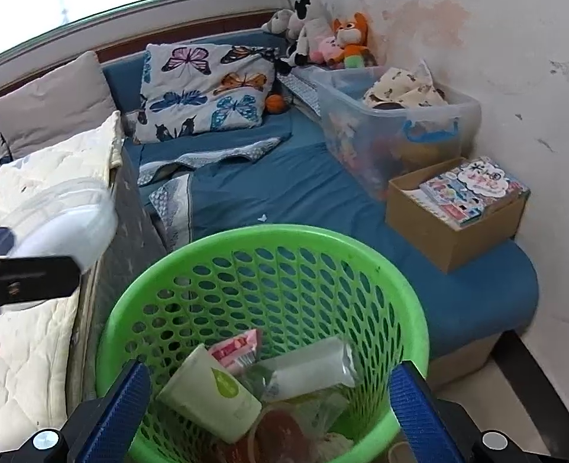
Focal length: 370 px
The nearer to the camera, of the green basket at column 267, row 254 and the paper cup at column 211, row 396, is the paper cup.
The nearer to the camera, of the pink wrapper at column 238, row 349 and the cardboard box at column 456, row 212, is the pink wrapper.
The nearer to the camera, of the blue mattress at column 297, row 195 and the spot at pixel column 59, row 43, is the blue mattress at column 297, row 195.
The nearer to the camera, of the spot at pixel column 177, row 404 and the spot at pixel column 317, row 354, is the spot at pixel column 177, row 404.
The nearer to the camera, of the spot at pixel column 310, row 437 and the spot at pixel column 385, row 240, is the spot at pixel column 310, row 437.
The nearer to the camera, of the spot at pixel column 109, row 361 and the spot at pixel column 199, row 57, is the spot at pixel column 109, row 361.
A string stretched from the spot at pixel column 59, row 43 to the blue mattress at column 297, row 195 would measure 206.2 cm.
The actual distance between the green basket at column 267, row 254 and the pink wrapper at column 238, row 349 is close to 12.4 cm.
